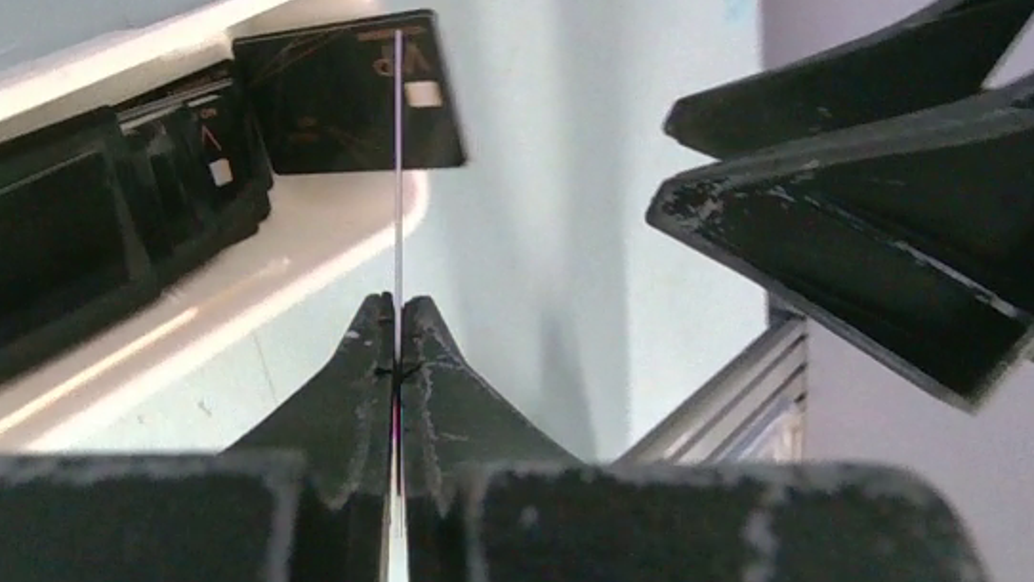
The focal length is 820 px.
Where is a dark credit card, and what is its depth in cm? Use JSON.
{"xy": [317, 71], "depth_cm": 28.3}
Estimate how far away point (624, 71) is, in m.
0.475
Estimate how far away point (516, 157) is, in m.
0.422
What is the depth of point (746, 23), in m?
0.558
